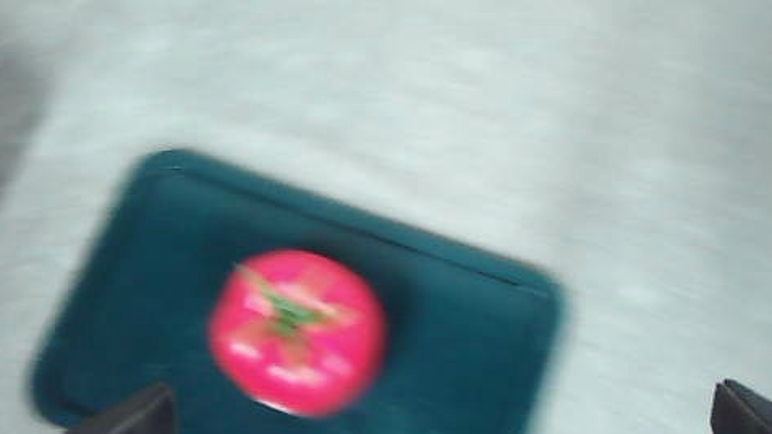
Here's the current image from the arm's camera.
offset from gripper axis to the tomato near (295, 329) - 6.9 cm left and 9.4 cm down
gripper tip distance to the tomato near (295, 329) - 22.8 cm
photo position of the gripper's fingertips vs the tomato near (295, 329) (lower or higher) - lower
